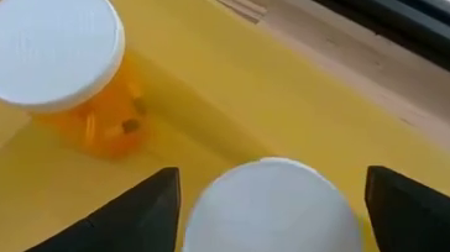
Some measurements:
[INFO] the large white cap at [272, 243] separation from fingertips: 2.1 centimeters
